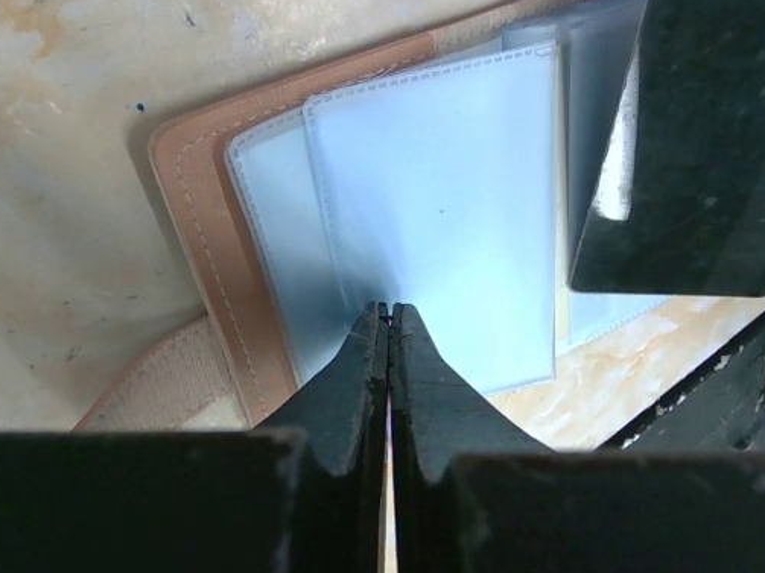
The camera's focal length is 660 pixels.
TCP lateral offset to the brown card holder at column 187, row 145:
0.04 m to the left
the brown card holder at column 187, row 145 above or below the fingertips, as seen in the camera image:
above
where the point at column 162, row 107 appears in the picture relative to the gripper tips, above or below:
above
